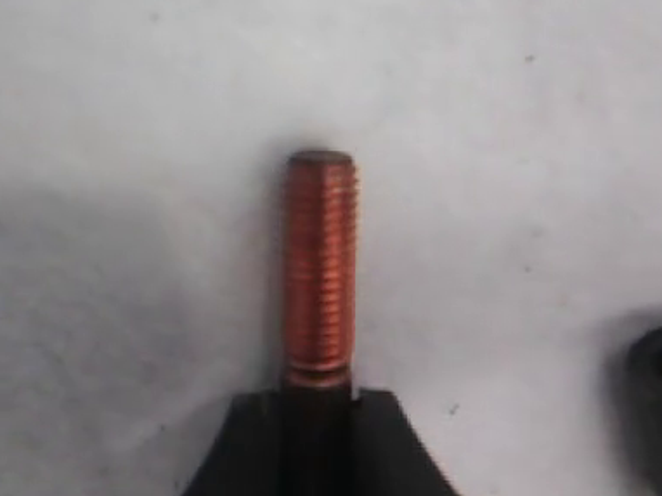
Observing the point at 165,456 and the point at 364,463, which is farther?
the point at 165,456

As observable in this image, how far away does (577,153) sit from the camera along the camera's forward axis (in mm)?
117

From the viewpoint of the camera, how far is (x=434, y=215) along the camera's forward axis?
0.118 m

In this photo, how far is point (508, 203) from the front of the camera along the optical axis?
0.390 ft

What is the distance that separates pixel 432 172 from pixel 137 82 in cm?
4.1

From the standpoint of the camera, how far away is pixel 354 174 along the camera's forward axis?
4.23 inches

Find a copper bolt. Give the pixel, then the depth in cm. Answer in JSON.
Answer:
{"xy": [318, 261], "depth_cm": 10.7}

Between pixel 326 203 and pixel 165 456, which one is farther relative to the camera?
pixel 165 456

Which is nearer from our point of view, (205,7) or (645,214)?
(205,7)

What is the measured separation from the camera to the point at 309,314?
109 mm

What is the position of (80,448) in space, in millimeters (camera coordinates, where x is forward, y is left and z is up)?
(124, 36, -29)

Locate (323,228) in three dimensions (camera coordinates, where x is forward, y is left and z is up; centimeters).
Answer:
(10.6, 0.1, 0.2)

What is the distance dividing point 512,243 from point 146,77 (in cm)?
5.6

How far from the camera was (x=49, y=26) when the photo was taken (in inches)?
3.94

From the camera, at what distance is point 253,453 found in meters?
0.100

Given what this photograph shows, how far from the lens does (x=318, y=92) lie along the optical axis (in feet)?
0.355

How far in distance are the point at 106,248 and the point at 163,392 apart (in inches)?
0.93

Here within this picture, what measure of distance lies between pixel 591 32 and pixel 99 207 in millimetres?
68
